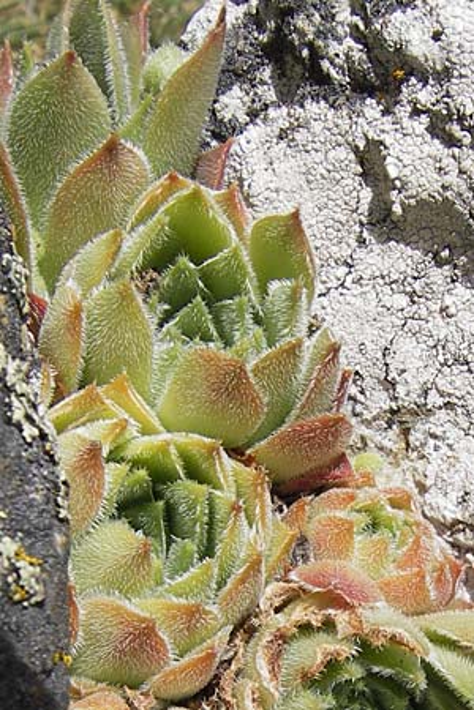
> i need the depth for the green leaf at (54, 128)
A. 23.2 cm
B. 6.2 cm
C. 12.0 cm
A. 23.2 cm
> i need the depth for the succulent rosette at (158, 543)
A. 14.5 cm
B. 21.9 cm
B. 21.9 cm
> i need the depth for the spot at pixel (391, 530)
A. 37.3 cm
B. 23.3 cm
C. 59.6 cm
B. 23.3 cm
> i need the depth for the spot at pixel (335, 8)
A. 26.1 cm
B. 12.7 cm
A. 26.1 cm
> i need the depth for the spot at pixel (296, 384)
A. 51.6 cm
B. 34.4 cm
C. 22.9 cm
C. 22.9 cm
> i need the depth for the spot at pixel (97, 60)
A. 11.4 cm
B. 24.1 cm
B. 24.1 cm
